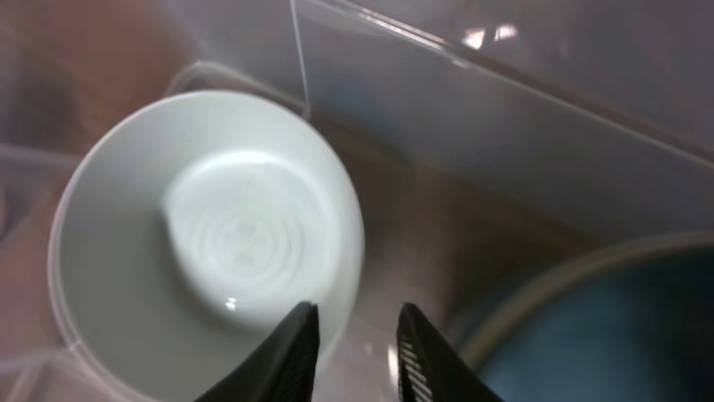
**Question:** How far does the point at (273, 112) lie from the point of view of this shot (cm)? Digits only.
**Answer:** 14.6

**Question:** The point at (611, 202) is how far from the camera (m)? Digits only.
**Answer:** 0.181

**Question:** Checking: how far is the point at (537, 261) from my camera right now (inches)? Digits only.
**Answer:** 7.1

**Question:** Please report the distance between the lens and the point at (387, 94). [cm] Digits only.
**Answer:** 19.4

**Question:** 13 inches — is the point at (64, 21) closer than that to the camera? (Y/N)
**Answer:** Y

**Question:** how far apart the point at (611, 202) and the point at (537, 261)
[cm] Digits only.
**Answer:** 4.8

